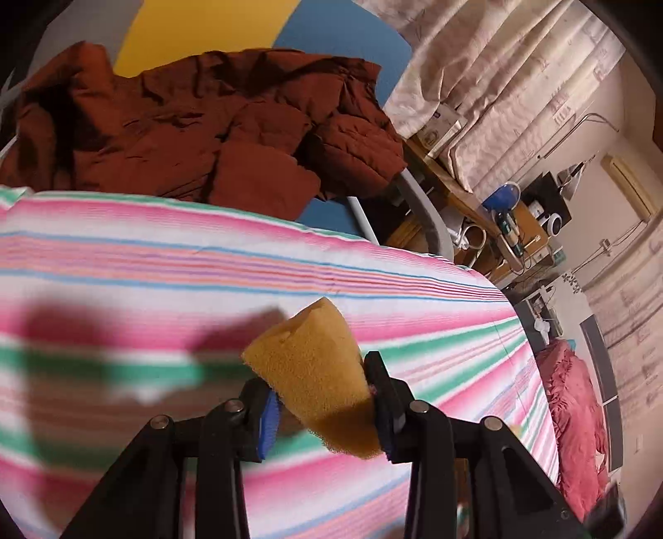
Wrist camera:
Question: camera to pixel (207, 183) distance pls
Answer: 35.8 cm

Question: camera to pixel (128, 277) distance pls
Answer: 11.5 cm

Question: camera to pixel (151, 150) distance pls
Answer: 31.9 cm

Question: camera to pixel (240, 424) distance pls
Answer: 7.1 cm

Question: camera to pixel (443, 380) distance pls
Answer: 21.3 cm

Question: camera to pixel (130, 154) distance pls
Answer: 28.4 cm

